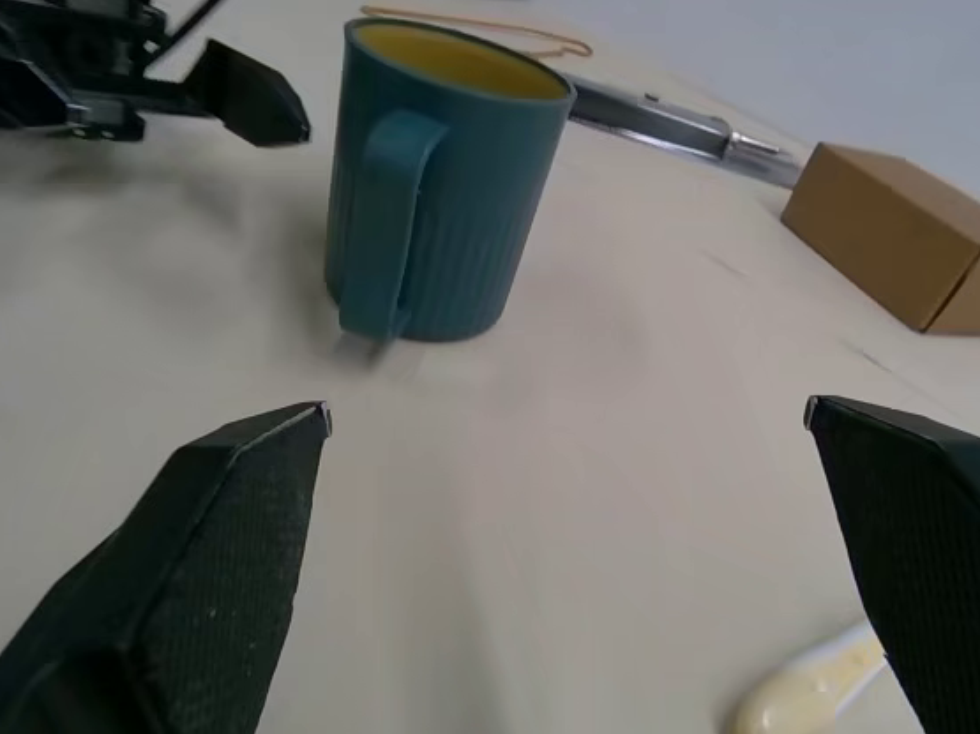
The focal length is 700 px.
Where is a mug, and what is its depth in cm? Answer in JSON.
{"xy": [452, 117], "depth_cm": 19.7}
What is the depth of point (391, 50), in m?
0.236
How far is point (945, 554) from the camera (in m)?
0.071
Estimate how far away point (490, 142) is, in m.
0.204
